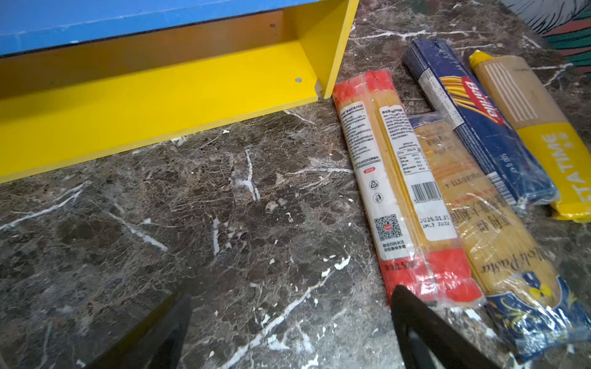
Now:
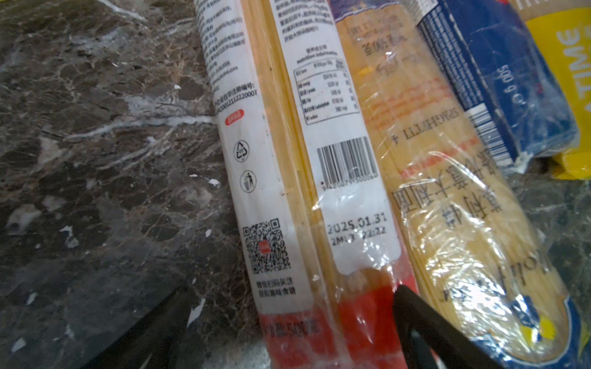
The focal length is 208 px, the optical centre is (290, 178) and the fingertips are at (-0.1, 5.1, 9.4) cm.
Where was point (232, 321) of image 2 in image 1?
[364, 269]
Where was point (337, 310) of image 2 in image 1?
[427, 256]
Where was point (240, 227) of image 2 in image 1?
[372, 219]
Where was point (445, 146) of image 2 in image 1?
[475, 190]
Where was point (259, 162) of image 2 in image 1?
[383, 189]
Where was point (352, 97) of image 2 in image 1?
[426, 164]
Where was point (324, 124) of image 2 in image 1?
[414, 175]
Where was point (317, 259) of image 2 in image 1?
[415, 233]
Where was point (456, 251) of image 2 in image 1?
[487, 244]
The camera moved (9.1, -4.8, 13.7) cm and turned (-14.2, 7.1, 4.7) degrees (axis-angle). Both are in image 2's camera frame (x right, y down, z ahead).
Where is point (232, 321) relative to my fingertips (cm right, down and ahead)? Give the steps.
Same point in image 1: (364, 269)
Lens distortion: small
With the camera's turn undone = (364, 269) rotated by (14.2, -7.1, -4.7) degrees = (336, 206)
Parallax in y = 206 - 321 = -115 px
Pixels from centre = 206 - 178 = 28 px
Depth = (focal length * move down - pixels from centre * move ahead) / parallax = (208 * (-4.8) - 28 * 13.7) / (-115) = (-998.4 - 383.6) / (-115) = -1382 / (-115) = 12.0 cm
Right of the camera: about -3.3 cm
Down from the camera: about 7.8 cm
From the fingertips = (right, down, depth) - fingertips = (-3.3, 7.8, 12.0) - (-0.1, 5.1, 9.4) = (-3.2, 2.7, 2.6) cm
Between the fingers? no
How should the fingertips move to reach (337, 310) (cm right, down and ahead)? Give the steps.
Same point in image 1: (427, 256)
Lens distortion: small
With the camera's turn undone = (427, 256) rotated by (14.2, -7.1, -4.7) degrees = (390, 189)
Parallax in y = 189 - 310 = -121 px
Pixels from centre = 189 - 178 = 11 px
Depth = (focal length * move down - pixels from centre * move ahead) / parallax = (208 * (-4.8) - 11 * 13.7) / (-121) = (-998.4 - 150.7) / (-121) = -1149.1 / (-121) = 9.5 cm
Right of the camera: about 2.2 cm
Down from the camera: about 5.7 cm
From the fingertips = (right, down, depth) - fingertips = (2.2, 5.7, 9.5) - (-0.1, 5.1, 9.4) = (2.3, 0.6, 0.1) cm
Between the fingers? maybe
